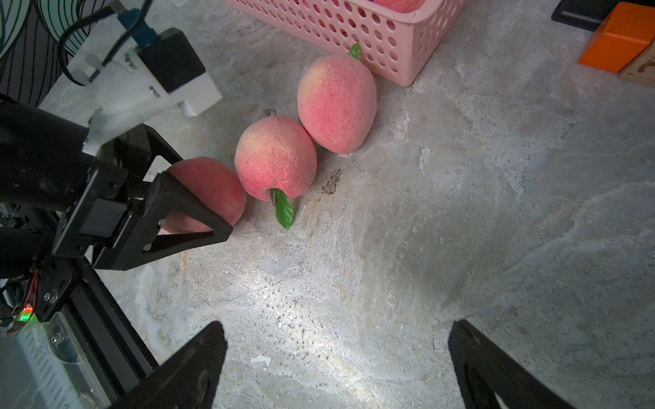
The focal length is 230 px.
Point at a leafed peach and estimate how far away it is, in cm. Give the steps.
Location: (275, 156)
Edge pixels: (234, 162), (316, 153)
Size in the image = √((316 - 234)² + (162 - 153)²) = 82 px
Real size ≈ 7.2 cm
Depth = focal length · real size / size in the image = 230 · 7.2 / 82 = 20.2 cm
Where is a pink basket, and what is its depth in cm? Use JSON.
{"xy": [396, 72], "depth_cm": 22.4}
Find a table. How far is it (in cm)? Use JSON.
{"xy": [496, 212], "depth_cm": 19.4}
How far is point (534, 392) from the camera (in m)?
0.06
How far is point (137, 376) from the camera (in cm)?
24.8
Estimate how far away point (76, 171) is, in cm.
14.7
